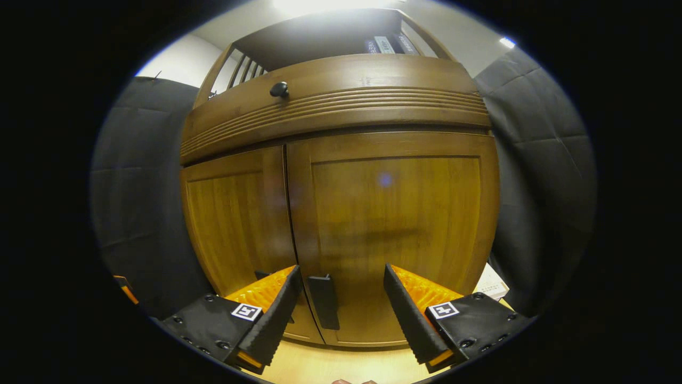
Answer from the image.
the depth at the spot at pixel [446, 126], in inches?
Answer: 3.4 in
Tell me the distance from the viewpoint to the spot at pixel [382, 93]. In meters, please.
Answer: 0.087 m
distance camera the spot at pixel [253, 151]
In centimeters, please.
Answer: 11.6 cm
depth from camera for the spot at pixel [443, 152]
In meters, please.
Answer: 0.091 m
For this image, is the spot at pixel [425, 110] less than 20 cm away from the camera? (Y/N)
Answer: Y
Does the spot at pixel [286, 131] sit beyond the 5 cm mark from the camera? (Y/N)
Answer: Y
